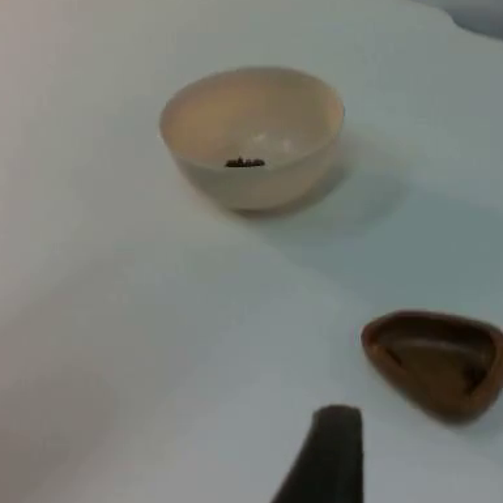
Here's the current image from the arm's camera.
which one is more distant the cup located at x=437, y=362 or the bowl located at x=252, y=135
The bowl is farther.
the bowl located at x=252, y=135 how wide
13.6cm wide.
